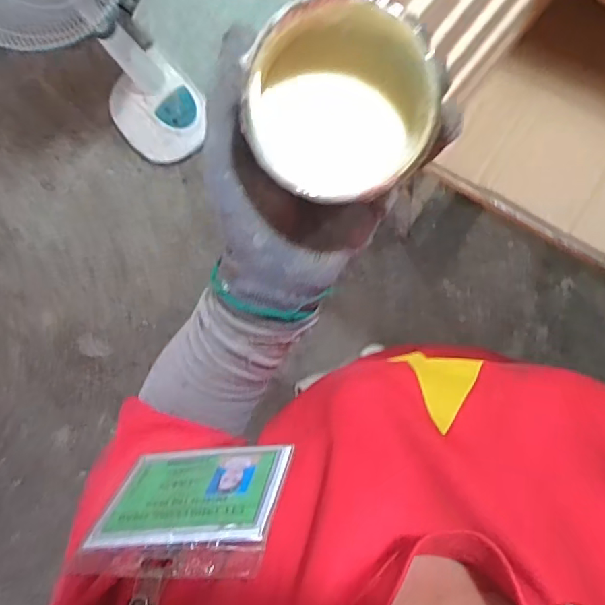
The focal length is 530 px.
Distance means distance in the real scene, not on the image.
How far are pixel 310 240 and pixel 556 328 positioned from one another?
1283mm

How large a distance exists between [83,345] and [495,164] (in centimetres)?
138.4

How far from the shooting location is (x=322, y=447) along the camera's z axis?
292 millimetres

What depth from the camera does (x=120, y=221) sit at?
1559 millimetres

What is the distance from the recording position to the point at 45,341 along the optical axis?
1.66 m

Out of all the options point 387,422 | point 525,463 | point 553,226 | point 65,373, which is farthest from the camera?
point 65,373

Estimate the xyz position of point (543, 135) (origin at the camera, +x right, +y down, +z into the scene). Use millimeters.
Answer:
(293, -203, 641)

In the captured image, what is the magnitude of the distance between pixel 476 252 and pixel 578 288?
10.37 inches

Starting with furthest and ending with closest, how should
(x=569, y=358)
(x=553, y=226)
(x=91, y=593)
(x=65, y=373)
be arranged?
(x=65, y=373) → (x=569, y=358) → (x=553, y=226) → (x=91, y=593)

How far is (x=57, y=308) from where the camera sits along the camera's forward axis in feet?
5.42

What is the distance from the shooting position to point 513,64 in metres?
0.65

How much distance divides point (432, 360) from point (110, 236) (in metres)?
1.43

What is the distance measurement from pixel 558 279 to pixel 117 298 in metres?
1.25

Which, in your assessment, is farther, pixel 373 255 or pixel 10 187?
pixel 10 187

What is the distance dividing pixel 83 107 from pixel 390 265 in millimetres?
1089

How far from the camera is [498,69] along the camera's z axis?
25.75 inches

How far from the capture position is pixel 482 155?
2.114 feet

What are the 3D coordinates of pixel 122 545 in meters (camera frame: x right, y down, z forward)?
(-0.085, 0.115, 0.249)

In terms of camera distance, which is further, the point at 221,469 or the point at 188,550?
the point at 221,469

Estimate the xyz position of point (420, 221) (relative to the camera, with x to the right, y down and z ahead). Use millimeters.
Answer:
(321, -220, 1433)

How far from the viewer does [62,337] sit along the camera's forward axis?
1653mm

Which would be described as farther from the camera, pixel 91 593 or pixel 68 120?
pixel 68 120

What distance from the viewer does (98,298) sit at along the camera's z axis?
1.63 meters
